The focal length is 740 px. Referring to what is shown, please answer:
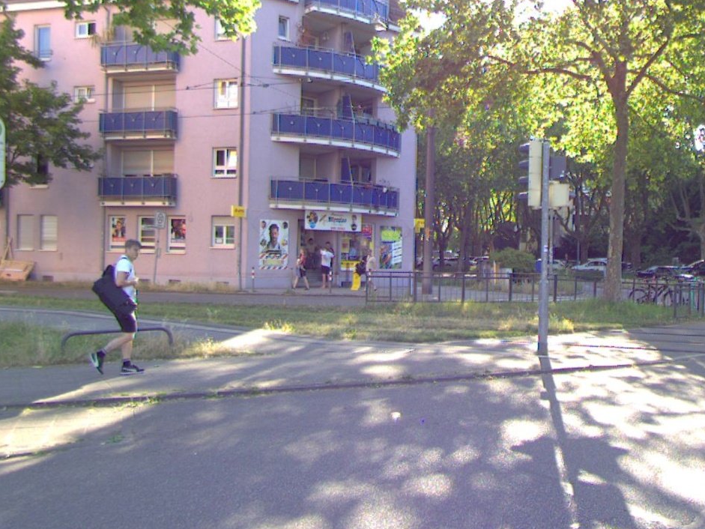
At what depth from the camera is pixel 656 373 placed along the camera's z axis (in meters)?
9.67

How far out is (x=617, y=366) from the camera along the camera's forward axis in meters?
10.2

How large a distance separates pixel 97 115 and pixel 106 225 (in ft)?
15.0

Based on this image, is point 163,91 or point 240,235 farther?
point 163,91

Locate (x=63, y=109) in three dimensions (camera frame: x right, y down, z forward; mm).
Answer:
(-11272, -5897, 30810)

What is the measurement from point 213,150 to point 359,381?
24.4 m

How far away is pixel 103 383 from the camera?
8.94m

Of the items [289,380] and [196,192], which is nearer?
[289,380]

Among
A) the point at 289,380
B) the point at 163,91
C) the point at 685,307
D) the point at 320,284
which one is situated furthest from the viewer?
the point at 163,91

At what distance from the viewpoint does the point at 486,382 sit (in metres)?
9.24

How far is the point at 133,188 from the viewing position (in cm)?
3261

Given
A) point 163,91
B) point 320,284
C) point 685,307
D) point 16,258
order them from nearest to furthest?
point 685,307
point 320,284
point 163,91
point 16,258

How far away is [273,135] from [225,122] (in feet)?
6.61

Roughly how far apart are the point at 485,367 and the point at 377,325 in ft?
16.4

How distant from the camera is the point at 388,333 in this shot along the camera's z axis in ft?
46.6

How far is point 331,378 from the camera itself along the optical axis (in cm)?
910

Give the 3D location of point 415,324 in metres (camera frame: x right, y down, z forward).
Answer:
(1.30, 1.18, 14.94)

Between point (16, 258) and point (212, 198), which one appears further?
point (16, 258)

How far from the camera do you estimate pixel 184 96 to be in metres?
32.3

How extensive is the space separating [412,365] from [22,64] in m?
31.5

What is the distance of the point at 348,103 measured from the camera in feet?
122

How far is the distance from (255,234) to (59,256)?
9532mm

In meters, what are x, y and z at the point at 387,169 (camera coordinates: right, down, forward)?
(1.77, -4.41, 35.67)
